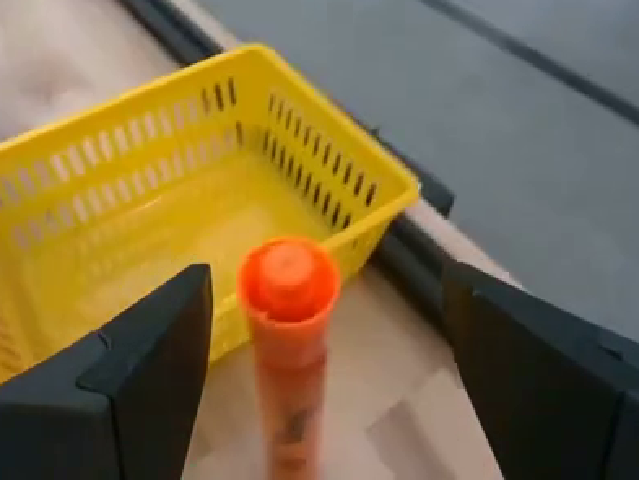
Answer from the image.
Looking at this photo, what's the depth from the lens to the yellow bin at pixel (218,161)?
About 26.5 cm from the camera.
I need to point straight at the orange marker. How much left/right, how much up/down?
Roughly 0.9 cm to the left and 1.0 cm up.
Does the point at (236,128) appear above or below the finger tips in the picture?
The point at (236,128) appears above the finger tips in the picture.
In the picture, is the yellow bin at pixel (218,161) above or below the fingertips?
In the picture, the yellow bin at pixel (218,161) is above the fingertips.
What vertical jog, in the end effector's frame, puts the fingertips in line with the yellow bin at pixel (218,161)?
The gripper's vertical error to the yellow bin at pixel (218,161), expressed in its own frame, is 2.4 cm down.
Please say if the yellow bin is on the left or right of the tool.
Confirmed: left.
